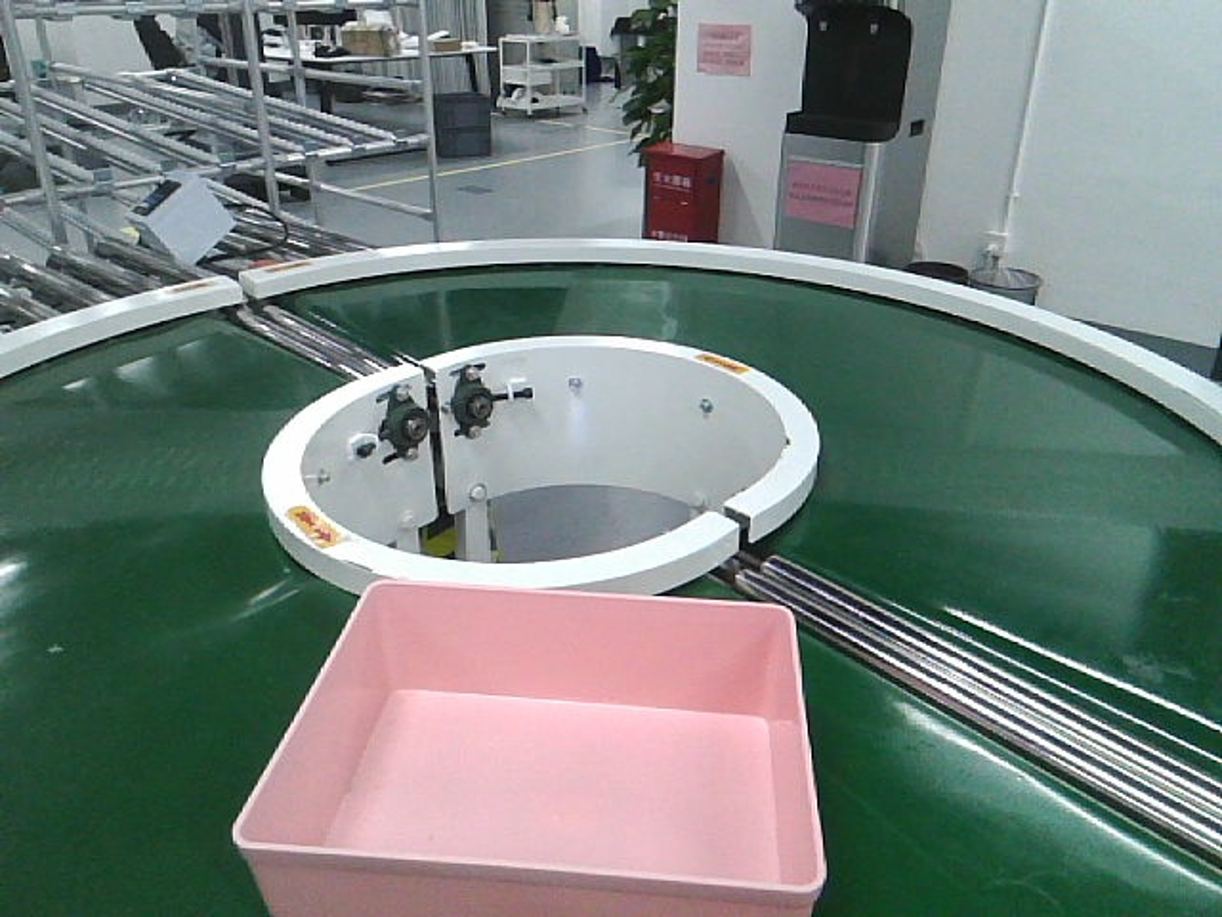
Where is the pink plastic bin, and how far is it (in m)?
(461, 749), 0.700 m
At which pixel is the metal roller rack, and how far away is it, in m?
(266, 106), 2.442 m
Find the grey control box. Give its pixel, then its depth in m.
(184, 214), 1.967 m
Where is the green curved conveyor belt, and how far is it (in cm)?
(1022, 497), 105.5 cm
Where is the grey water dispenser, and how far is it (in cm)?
(854, 161), 328.3 cm
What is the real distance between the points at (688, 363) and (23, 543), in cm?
81.5
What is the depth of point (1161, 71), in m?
2.914
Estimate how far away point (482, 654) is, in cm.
73.6
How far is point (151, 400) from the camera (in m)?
1.282
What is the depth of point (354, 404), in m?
1.175
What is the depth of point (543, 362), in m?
1.350
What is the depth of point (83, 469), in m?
1.096
